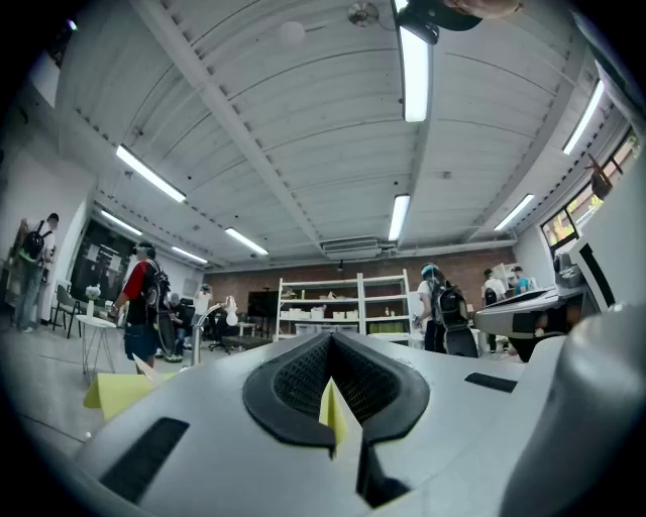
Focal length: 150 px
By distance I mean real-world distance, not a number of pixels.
Euclidean the spot at (250, 125)–the spot at (327, 196): 1.46 metres
the spot at (355, 199) camera range: 2.43 metres
distance camera to the spot at (250, 125): 1.25 metres
estimated depth of the spot at (450, 205): 2.39 metres
the spot at (298, 315) observed depth: 3.38 metres
range to the spot at (327, 196): 2.36 metres
